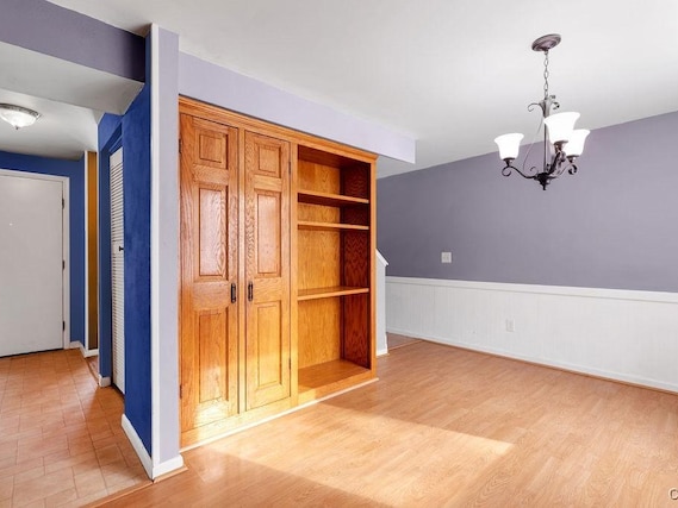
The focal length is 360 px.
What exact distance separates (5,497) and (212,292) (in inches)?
54.1

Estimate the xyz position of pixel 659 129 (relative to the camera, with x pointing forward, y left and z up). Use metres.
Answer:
(3.16, -2.79, 1.09)

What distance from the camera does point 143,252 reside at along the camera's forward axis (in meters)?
1.96

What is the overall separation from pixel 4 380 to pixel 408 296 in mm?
4483

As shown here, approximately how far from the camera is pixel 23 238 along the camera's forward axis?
398 cm

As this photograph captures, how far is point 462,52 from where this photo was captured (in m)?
2.15

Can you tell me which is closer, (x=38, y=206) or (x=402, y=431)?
(x=402, y=431)

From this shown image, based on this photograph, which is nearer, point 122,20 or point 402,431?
point 122,20

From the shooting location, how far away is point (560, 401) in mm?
2922

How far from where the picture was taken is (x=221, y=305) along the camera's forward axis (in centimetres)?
233

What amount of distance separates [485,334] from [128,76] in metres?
4.19

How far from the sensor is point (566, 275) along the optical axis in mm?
3704

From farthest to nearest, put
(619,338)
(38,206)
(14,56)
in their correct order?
(38,206) > (619,338) > (14,56)

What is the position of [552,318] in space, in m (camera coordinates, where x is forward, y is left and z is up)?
(3.80, -2.24, -0.68)

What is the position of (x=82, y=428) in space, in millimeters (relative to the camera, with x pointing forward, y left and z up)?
(2390, 1739, -1187)

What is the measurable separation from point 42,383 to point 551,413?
4.29 m

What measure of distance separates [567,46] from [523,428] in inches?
95.6

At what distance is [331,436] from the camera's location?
7.70 feet

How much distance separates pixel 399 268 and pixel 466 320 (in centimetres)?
120

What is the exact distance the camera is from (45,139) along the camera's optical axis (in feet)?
11.4

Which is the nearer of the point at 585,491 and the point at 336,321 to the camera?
the point at 585,491

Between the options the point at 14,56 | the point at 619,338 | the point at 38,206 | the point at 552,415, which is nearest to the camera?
the point at 14,56

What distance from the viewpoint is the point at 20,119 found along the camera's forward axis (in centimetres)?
271
